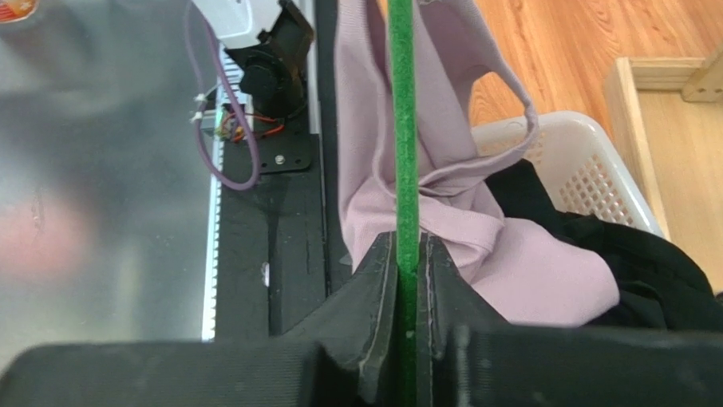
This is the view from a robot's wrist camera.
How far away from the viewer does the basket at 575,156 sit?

0.517 m.

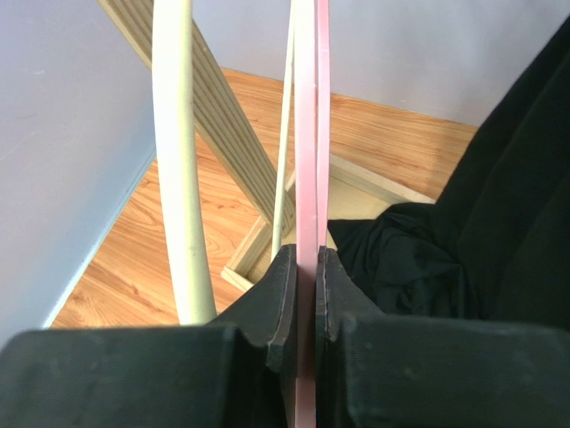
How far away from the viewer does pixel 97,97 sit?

0.645 m.

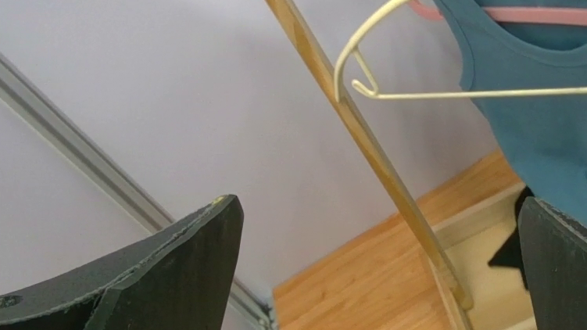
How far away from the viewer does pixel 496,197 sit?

0.768 m.

